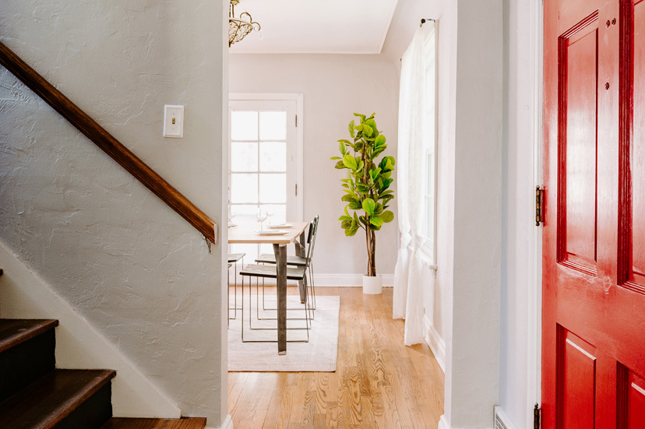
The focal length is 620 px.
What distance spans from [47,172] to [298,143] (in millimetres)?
4412

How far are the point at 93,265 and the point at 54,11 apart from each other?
3.33 ft

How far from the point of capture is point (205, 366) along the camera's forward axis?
2.46 m

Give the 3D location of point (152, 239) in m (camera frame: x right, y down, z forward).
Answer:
(-0.67, 0.09, 2.44)

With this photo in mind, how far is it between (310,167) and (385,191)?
0.96 m

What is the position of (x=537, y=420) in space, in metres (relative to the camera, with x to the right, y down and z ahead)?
(0.70, 0.67, 2.02)

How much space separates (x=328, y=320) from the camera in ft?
16.6

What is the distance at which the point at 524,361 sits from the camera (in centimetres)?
210

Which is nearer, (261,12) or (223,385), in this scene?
(223,385)

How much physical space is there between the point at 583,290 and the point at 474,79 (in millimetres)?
1034

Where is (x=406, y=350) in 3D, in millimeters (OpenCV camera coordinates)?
(568, 918, 4204)

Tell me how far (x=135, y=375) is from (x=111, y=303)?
0.30m

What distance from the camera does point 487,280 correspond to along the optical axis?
2411 millimetres

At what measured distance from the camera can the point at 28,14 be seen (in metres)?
2.43

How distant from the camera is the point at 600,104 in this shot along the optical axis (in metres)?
1.51

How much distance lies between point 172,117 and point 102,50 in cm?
39

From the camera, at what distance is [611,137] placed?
1.46 metres

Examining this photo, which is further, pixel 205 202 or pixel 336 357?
pixel 336 357

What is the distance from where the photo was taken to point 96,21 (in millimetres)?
2411

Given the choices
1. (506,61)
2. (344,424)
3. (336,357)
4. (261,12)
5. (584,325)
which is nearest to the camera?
(584,325)

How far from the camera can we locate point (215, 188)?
7.93ft

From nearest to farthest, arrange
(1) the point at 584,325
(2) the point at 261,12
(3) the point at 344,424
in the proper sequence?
(1) the point at 584,325 → (3) the point at 344,424 → (2) the point at 261,12

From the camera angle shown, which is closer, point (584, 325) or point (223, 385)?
point (584, 325)
